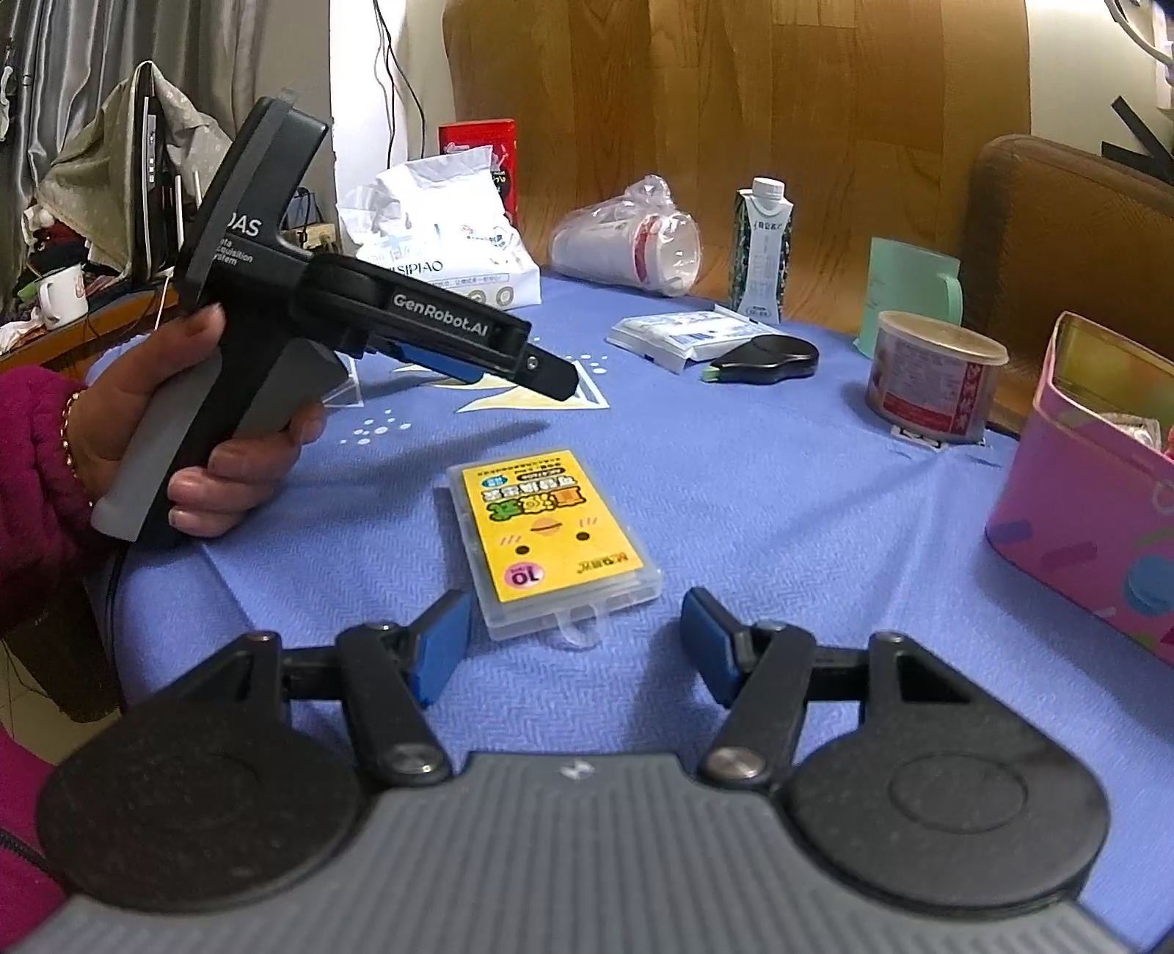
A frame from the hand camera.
Could a parallel gripper set to 0.9 in close around the card case located at [557, 544]? Format: JSON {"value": false}
What's the camera's distance to the card case located at [557, 544]? Use inches. A rough figure will do. Format: JSON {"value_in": 7}
